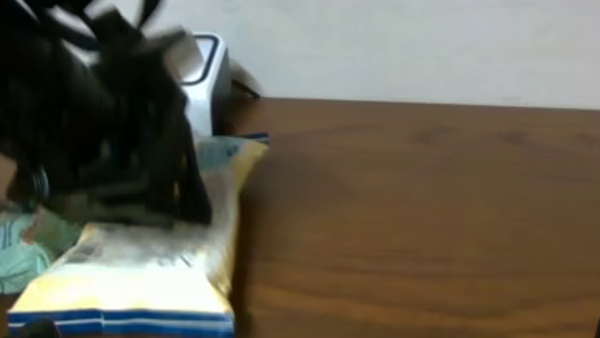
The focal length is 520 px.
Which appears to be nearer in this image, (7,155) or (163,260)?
(7,155)

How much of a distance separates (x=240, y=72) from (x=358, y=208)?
27.4 cm

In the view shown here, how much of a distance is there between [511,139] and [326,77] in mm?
216

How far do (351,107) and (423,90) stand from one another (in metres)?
0.083

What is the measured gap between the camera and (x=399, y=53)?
56.7 centimetres

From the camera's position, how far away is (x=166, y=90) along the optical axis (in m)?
0.283

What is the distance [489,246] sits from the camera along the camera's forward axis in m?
0.367

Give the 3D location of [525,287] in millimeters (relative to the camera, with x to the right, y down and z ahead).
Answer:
(147, 77, 329)

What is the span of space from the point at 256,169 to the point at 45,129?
253 millimetres

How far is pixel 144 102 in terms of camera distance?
0.280 metres

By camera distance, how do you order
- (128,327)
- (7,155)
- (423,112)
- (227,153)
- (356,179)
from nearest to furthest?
(7,155)
(128,327)
(227,153)
(356,179)
(423,112)

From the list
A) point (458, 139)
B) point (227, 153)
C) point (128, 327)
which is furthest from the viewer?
point (458, 139)

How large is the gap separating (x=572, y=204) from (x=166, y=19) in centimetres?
46.6

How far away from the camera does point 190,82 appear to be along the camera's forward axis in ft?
1.652

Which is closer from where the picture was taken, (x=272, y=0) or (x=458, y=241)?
(x=458, y=241)

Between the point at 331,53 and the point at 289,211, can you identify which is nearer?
the point at 289,211

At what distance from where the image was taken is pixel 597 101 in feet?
1.790

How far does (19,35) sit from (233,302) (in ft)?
0.649

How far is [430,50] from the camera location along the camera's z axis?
55.8cm

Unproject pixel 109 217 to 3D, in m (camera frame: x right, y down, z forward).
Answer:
(-0.104, 0.027, 0.286)

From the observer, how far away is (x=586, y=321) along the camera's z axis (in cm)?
30.2

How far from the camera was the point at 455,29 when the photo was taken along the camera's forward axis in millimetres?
541

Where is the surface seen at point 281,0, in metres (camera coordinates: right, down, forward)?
(-0.019, -0.183, 0.565)
